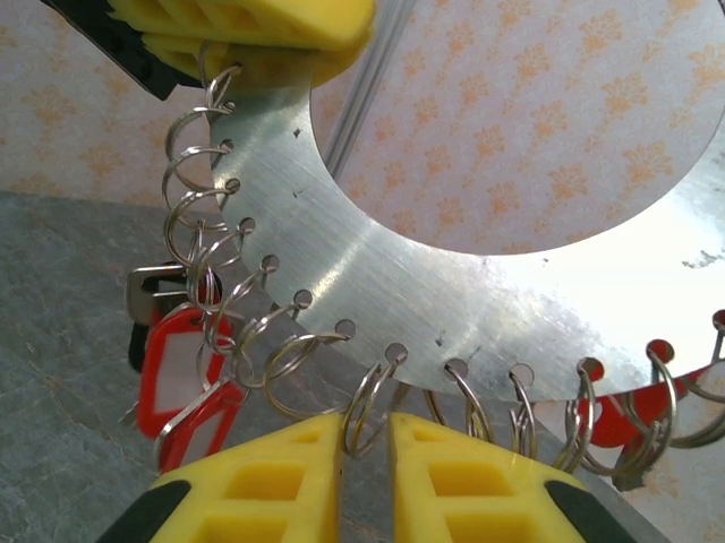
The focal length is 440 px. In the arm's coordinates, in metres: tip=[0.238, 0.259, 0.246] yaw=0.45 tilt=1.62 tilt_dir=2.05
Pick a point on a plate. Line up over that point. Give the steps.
Plate: pixel (453, 284)
Spot straight below the gripper: (368, 434)
Offset right in the image ≈ 0.001 m
Offset up in the image ≈ 0.004 m
Image right, in the arm's axes = (cos(yaw), sin(yaw)) = (cos(0.45), sin(0.45)) = (0.900, 0.435)
Image up, in the arm's axes = (-sin(yaw), cos(yaw)) = (-0.435, 0.900)
Move = offset right * image right + offset up * image up = 0.001 * (0.900, 0.435) + 0.004 * (-0.435, 0.900) = (-0.001, 0.004) m
Target = tip + move = (0.238, 0.259) + (-0.001, 0.004) = (0.237, 0.263) m
Length of the move = sqrt((-0.001)^2 + 0.004^2) = 0.004 m
Lined up before moving (within 0.02 m)? 0.004 < 0.02, so yes
